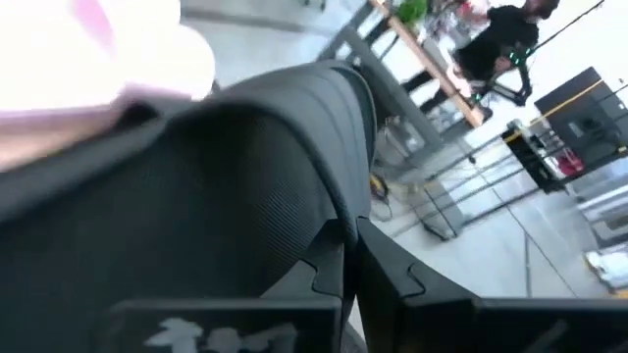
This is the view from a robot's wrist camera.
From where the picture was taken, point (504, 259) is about 3.14 m away.
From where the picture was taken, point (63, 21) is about 0.25 m away.
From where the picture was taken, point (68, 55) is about 0.24 m away.
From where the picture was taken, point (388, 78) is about 2.34 m away.
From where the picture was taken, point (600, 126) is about 1.96 m away.
